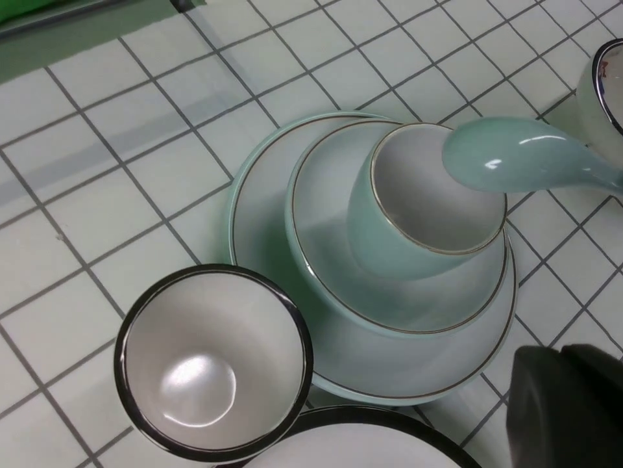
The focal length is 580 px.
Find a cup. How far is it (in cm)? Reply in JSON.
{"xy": [422, 221], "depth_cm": 33.5}
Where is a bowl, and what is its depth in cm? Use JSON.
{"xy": [215, 358], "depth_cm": 28.5}
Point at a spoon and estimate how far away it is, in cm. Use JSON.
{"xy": [505, 153], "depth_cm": 26.8}
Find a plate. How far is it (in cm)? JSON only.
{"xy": [427, 306], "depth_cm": 32.4}
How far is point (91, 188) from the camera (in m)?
0.314
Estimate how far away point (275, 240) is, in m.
0.325
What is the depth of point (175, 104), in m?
0.350
